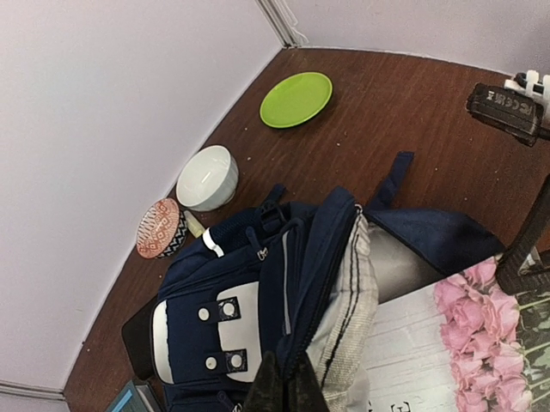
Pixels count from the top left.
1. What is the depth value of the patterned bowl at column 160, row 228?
0.532 m
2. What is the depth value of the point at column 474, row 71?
0.385 m
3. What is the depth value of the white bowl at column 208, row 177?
0.475 m
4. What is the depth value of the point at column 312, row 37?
0.664 m
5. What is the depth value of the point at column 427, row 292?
0.191 m
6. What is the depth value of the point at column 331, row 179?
0.429 m
